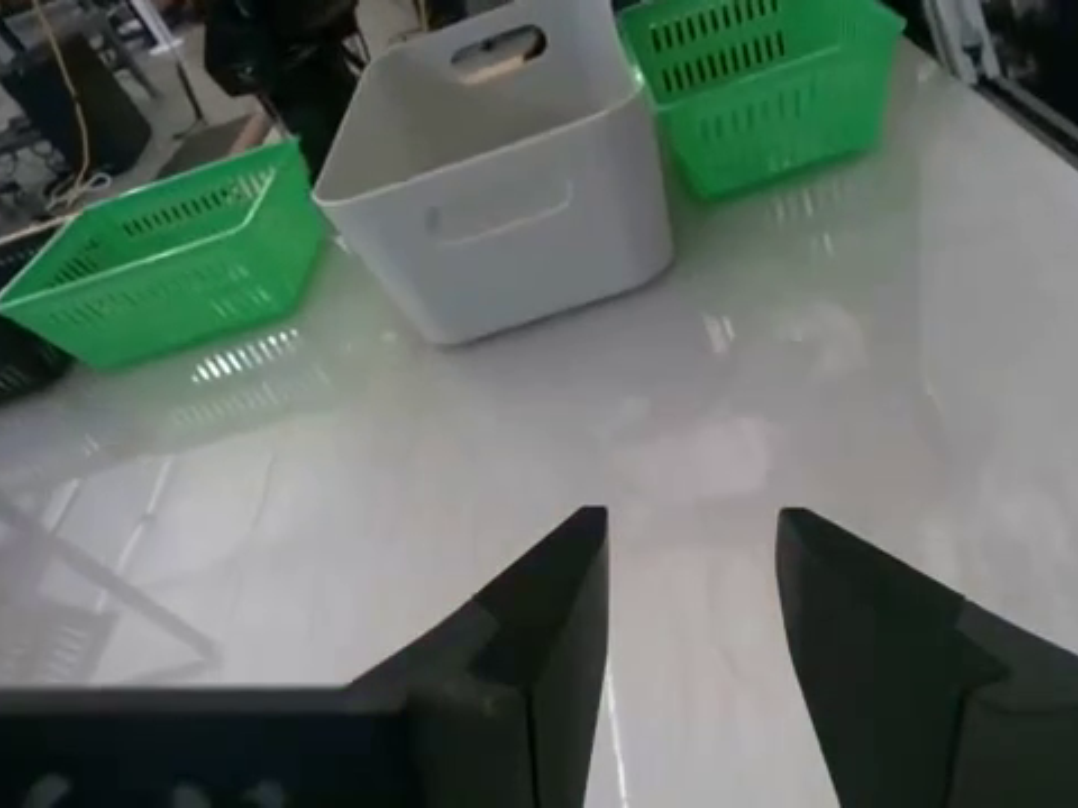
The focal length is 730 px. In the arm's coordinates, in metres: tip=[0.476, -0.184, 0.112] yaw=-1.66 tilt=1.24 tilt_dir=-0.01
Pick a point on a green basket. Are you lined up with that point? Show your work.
Green basket: pixel (176, 265)
Spot straight below the gripper: (766, 797)
Offset right in the picture ≈ -0.248 m
Offset up in the picture ≈ 0.248 m
Picture right, in the arm's axes = (cos(yaw), sin(yaw)) = (cos(-1.66), sin(-1.66)) = (-0.089, -0.996)
Picture up, in the arm's axes = (-sin(yaw), cos(yaw)) = (0.996, -0.089)
Move = offset right × picture right + offset up × picture up = -0.248 × (-0.089, -0.996) + 0.248 × (0.996, -0.089) = (0.269, 0.225) m
New position = tip + move = (0.476, -0.184) + (0.269, 0.225) = (0.745, 0.041) m
Distance to move = √(0.269² + 0.225²) = 0.351 m
Lined up (within 0.02 m)? 0.351 ≥ 0.02, so no
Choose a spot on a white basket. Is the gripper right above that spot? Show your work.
White basket: pixel (490, 194)
Spot straight below the gripper: (766, 797)
Offset right in the picture ≈ -0.066 m
Offset up in the picture ≈ 0.187 m
Picture right, in the arm's axes = (cos(yaw), sin(yaw)) = (cos(-1.66), sin(-1.66)) = (-0.089, -0.996)
Picture up, in the arm's axes = (-sin(yaw), cos(yaw)) = (0.996, -0.089)
Move = offset right × picture right + offset up × picture up = -0.066 × (-0.089, -0.996) + 0.187 × (0.996, -0.089) = (0.192, 0.049) m
New position = tip + move = (0.476, -0.184) + (0.192, 0.049) = (0.668, -0.135) m
Distance to move = √(0.192² + 0.049²) = 0.198 m
Lined up (within 0.02 m)? 0.198 ≥ 0.02, so no
